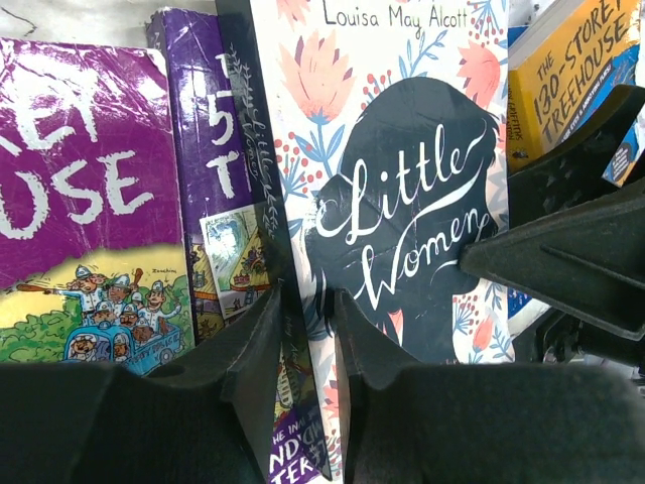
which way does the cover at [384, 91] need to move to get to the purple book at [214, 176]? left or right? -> Left.
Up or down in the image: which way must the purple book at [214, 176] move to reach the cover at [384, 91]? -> Up.
